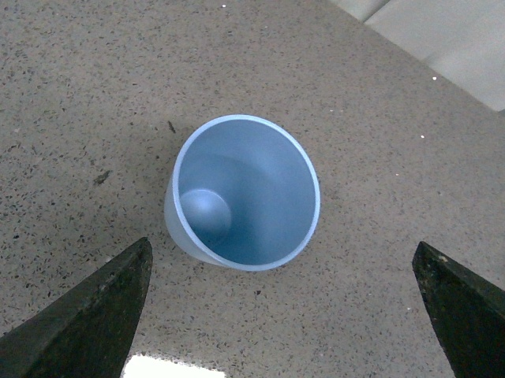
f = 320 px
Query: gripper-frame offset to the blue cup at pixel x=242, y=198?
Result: 0.017 m left / 0.056 m down / 0.126 m forward.
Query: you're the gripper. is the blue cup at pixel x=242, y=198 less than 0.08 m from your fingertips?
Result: No.
